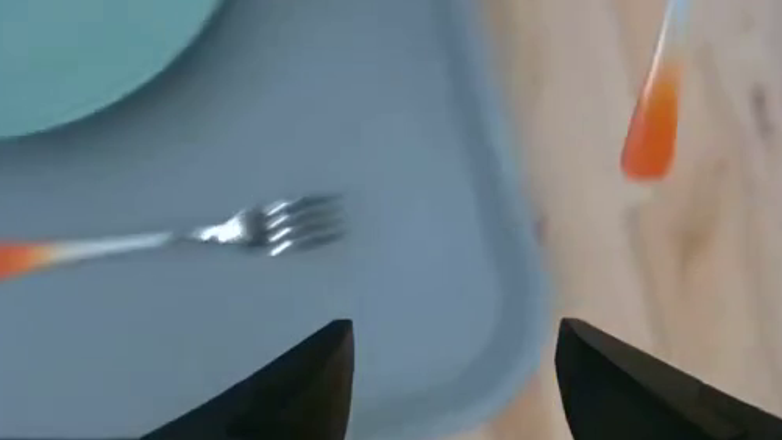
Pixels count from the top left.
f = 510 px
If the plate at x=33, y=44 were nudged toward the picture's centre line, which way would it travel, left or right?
right

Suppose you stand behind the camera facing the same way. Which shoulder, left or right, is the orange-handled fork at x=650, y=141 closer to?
right

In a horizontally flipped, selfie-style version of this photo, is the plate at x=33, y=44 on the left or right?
right

